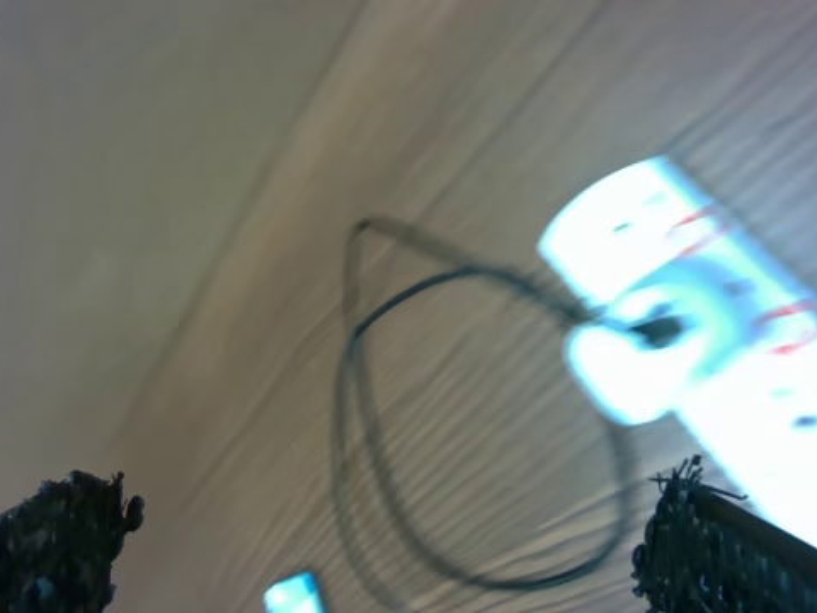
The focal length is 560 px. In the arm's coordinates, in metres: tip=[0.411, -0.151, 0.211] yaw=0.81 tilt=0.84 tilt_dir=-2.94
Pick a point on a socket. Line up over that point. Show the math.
Socket: at (771, 375)
Spot straight below the gripper: (679, 397)
Error right in the picture ≈ 0.027 m
Error up in the picture ≈ 0.009 m
Picture right, in the arm's axes = (cos(yaw), sin(yaw)) = (cos(0.81), sin(0.81)) = (0.689, 0.724)
Picture up, in the arm's axes = (-sin(yaw), cos(yaw)) = (-0.724, 0.689)
Move = error right × picture right + error up × picture up = 0.027 × (0.689, 0.724) + 0.009 × (-0.724, 0.689) = (0.012, 0.026) m
Target = tip + move = (0.411, -0.151) + (0.012, 0.026) = (0.423, -0.125) m
Distance to move = √(0.012² + 0.026²) = 0.029 m
Lined up to begin with (within 0.02 m)? 0.029 ≥ 0.02, so no
